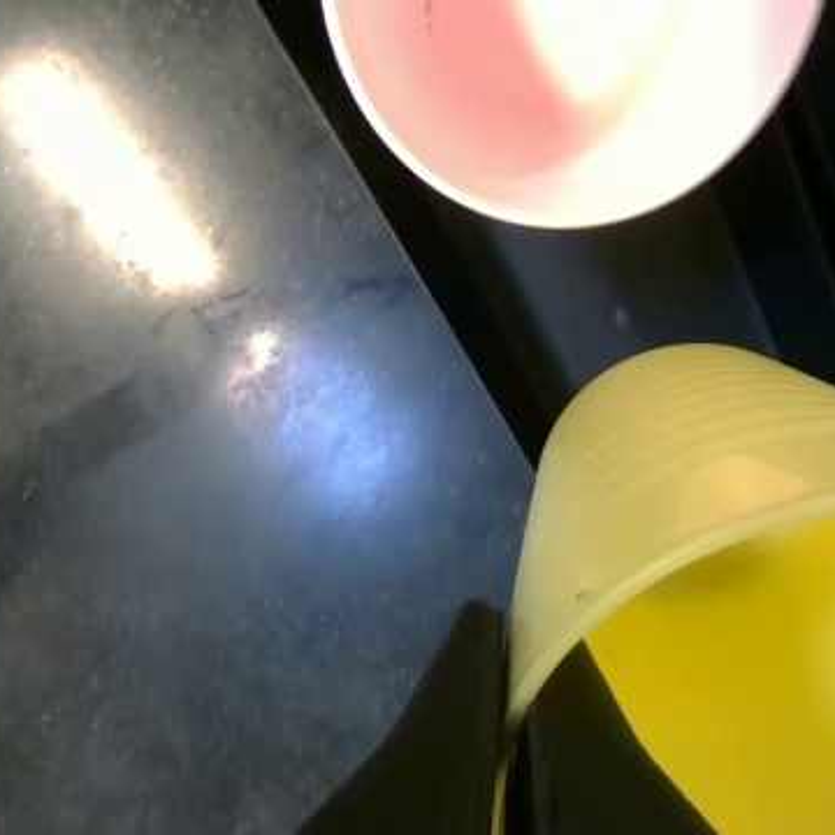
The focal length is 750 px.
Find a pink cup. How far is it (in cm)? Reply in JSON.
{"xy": [562, 107], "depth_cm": 19.4}
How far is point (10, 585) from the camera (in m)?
0.241
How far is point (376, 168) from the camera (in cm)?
20.4
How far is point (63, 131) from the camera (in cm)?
19.5
